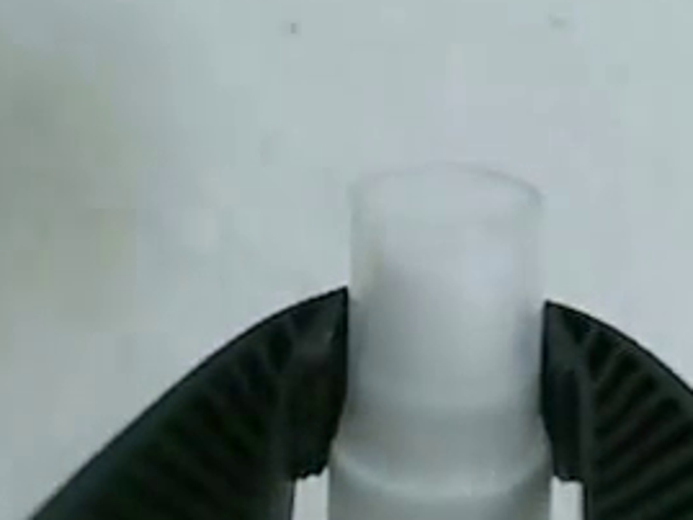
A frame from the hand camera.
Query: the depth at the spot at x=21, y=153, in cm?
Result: The camera is 19.8 cm from the spot at x=21, y=153.
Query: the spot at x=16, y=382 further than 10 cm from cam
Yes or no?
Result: Yes
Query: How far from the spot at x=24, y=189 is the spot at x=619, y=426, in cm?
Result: The distance is about 12.1 cm.
